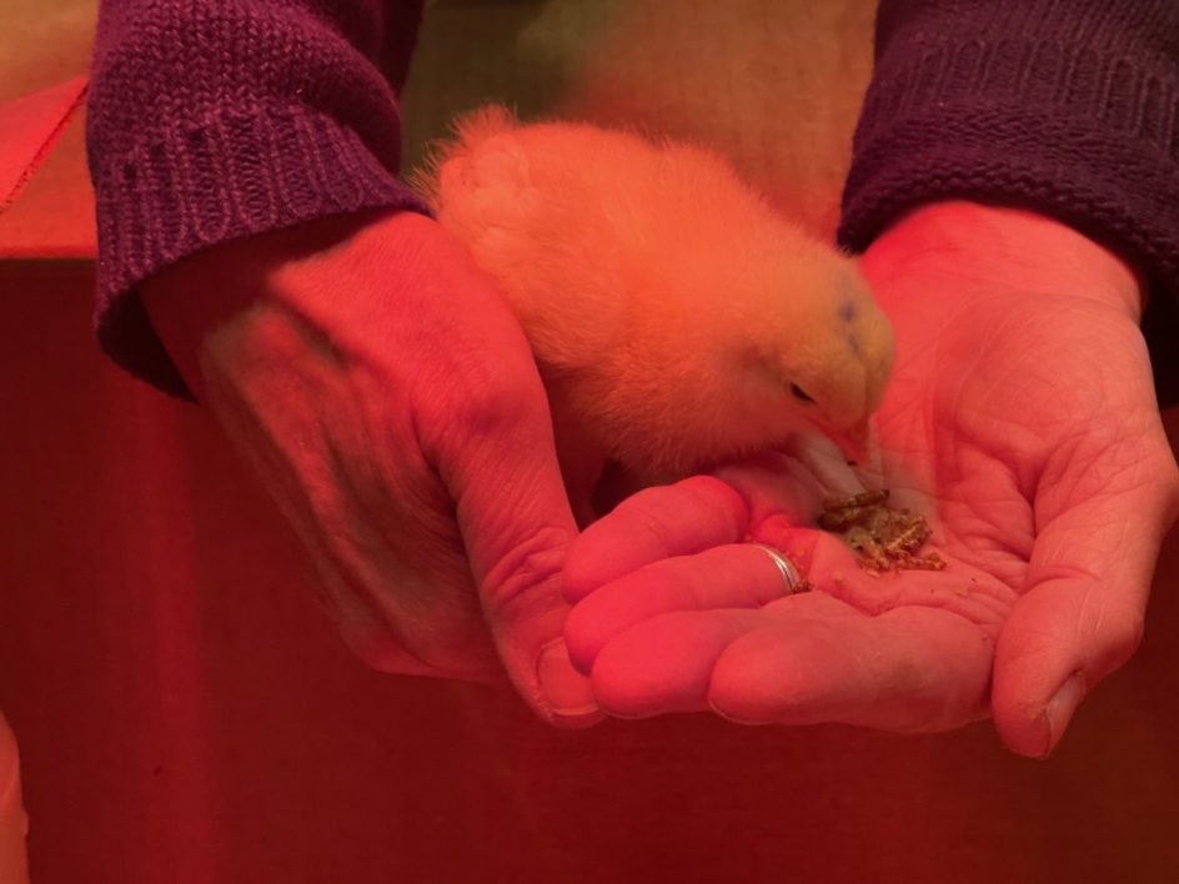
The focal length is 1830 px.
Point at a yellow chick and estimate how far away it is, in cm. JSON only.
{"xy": [658, 295], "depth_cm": 37.4}
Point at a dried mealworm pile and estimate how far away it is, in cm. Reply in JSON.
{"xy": [879, 532], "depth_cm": 37.0}
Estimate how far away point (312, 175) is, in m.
0.360
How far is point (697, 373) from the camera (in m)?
0.373
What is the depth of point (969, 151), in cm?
43.0
